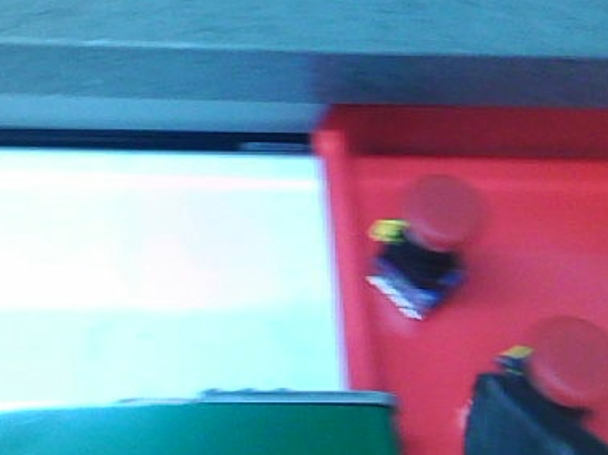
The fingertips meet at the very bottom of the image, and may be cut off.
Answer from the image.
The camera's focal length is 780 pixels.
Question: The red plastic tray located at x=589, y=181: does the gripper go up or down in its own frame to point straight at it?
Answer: down

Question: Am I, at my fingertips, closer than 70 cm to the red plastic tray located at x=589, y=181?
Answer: yes

